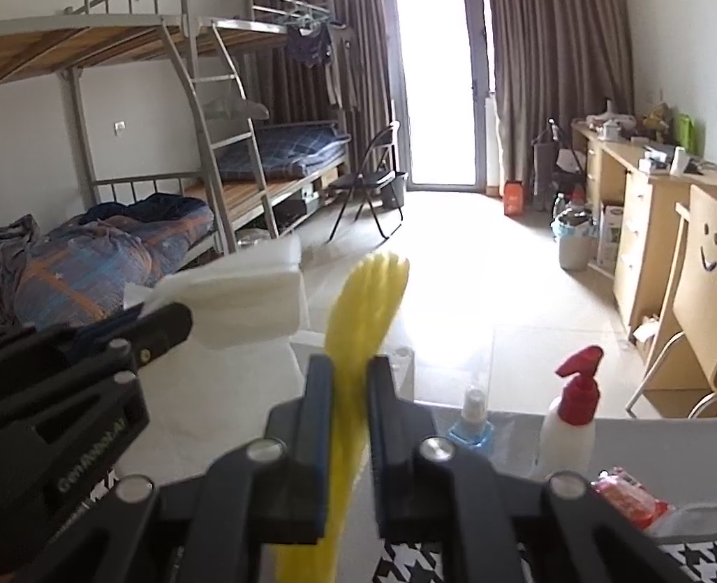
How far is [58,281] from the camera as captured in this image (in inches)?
42.83

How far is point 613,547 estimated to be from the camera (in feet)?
0.176

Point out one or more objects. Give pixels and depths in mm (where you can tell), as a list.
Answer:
- small blue bottle (470,422): 328 mm
- red packet (630,499): 300 mm
- yellow foam net sleeve (355,412)

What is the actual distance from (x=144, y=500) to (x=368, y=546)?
0.948 ft

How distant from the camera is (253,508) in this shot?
0.069m

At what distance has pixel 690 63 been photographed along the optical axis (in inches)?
63.67

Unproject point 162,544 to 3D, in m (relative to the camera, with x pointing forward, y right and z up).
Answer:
(0.063, -0.035, -0.047)

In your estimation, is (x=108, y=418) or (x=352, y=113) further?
(x=352, y=113)

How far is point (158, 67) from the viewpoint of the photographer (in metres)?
2.567

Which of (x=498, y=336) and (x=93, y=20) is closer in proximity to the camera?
(x=93, y=20)

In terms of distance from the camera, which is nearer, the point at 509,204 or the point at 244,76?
the point at 509,204

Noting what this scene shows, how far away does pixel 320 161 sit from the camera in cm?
318.9

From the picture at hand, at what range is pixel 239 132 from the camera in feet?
6.706

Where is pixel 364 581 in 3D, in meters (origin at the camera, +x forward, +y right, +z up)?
(0.289, 0.006, -0.235)

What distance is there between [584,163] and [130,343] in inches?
122.31

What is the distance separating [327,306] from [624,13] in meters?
3.284

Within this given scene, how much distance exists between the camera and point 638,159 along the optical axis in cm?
164.0

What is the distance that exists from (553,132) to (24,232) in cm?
332.8
